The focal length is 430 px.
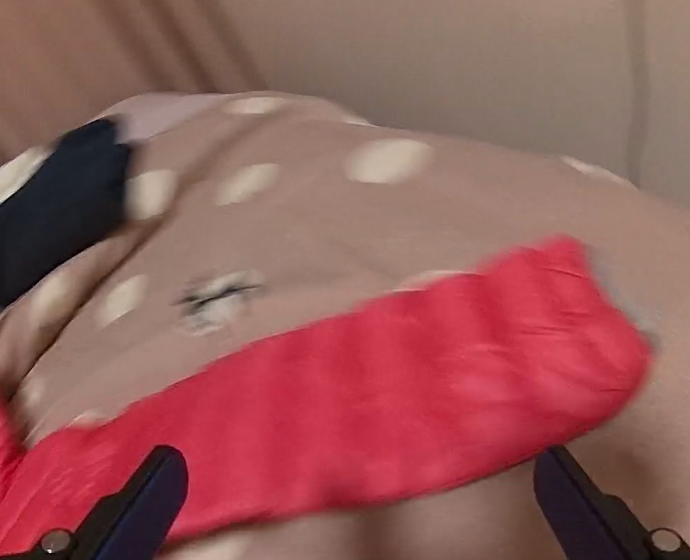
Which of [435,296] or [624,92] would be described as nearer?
[435,296]

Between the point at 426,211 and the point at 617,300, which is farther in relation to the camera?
the point at 426,211

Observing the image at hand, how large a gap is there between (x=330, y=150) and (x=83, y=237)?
30.7 centimetres

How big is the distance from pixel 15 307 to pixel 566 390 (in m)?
0.59

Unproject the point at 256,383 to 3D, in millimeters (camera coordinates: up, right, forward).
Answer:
(-54, -47, 218)

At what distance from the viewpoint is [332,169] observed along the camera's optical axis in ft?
1.26

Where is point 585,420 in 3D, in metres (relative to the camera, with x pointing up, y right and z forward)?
(-0.060, 0.106, 0.160)

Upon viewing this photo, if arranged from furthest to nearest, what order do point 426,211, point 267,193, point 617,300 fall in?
1. point 267,193
2. point 426,211
3. point 617,300

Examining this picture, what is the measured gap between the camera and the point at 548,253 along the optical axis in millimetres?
217

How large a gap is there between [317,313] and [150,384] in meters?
0.15

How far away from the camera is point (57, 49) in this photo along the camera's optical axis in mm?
864

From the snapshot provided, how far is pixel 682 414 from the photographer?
0.477ft

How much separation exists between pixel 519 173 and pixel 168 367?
29.7cm

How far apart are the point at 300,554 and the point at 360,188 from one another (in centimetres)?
26.7

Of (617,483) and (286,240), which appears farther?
(286,240)

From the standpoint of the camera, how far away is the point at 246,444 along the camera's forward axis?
0.20 m

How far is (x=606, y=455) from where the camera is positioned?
0.15 metres

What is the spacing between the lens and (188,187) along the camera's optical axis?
500 mm

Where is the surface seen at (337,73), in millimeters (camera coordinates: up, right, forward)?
(492, -21, 935)

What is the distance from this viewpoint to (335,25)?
81.7cm

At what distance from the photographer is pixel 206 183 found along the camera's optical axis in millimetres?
499

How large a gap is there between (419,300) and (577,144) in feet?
1.94

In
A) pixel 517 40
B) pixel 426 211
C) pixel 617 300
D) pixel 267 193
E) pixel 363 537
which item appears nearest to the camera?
pixel 363 537
